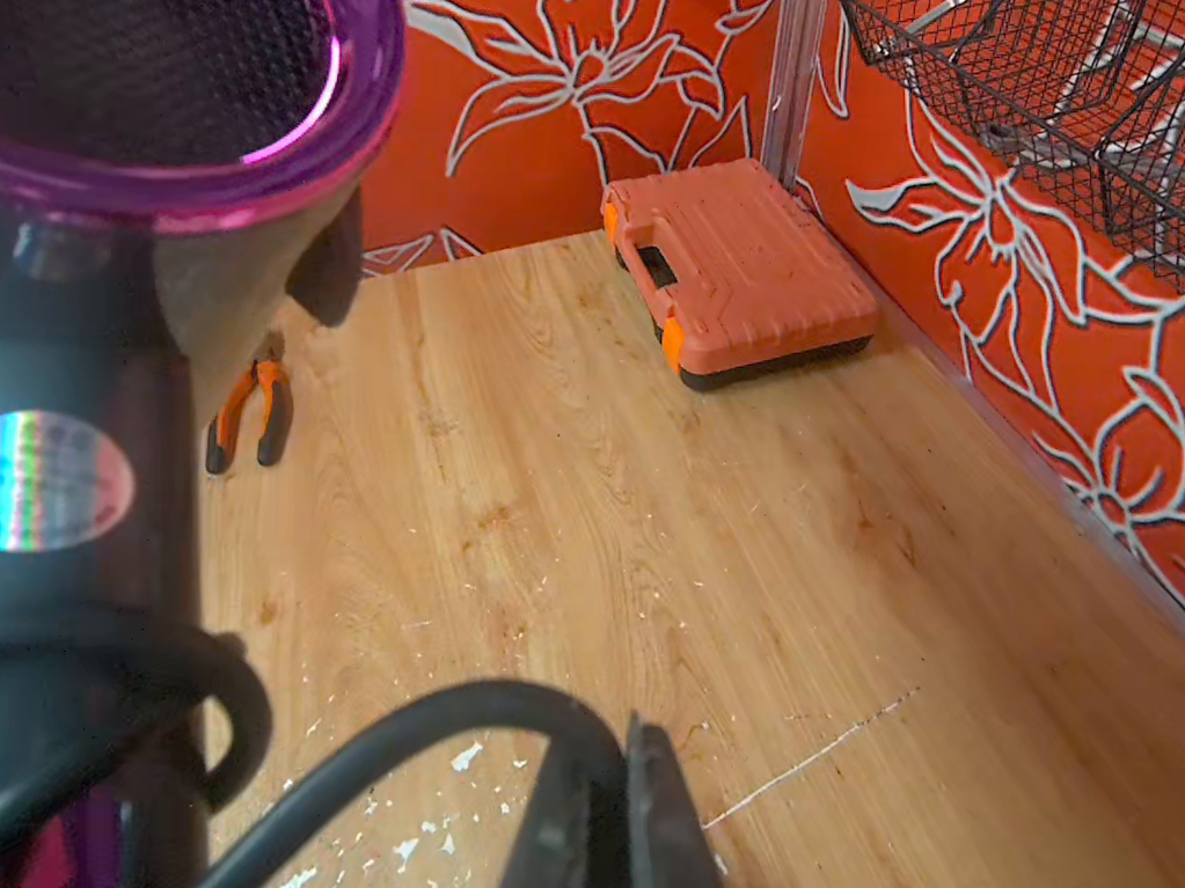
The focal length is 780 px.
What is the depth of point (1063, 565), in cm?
57.2
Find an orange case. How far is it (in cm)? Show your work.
Pixel: (753, 291)
Opposite edges: (639, 290), (834, 242)
Apparent size = √((834 - 639)² + (290 - 242)²) = 201 px
True size ≈ 19.7 cm
Distance = focal length × true size / apparent size = 780 × 19.7 / 201 = 76.4 cm
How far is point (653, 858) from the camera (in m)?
0.07
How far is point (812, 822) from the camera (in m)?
0.45
